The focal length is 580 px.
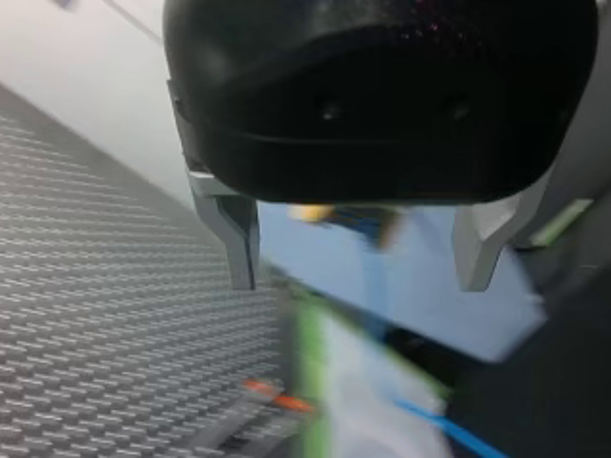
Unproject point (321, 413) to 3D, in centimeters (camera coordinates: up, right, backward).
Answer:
(-19.1, 1.7, -59.7)

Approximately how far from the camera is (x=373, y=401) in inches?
27.57

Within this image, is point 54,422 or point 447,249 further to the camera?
point 447,249

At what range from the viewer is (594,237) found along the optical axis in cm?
105.6

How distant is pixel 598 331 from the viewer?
754 mm

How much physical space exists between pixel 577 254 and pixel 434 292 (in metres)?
0.321

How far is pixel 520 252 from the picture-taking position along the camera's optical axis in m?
1.241

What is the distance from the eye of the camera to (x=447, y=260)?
1043 millimetres

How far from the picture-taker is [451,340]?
2.855ft

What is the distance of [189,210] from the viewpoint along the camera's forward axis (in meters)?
0.719

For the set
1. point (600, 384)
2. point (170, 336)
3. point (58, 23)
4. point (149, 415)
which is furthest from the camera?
point (58, 23)

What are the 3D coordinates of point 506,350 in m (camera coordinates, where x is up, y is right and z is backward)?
(-0.195, 0.324, -0.925)

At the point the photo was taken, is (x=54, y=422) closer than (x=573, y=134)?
Yes

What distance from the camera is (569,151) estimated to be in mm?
1203

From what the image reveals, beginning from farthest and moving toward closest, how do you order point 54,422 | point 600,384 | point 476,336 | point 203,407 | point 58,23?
point 58,23
point 476,336
point 600,384
point 203,407
point 54,422

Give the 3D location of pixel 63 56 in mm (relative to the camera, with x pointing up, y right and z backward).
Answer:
(304, -425, -1045)

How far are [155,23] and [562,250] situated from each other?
87.7 cm

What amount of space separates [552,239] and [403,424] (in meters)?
0.655

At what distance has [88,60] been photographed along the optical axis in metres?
1.049

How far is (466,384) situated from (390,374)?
156 mm

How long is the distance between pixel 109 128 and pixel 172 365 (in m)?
0.711

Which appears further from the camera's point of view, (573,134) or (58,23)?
(573,134)

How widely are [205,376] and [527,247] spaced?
92.3 centimetres
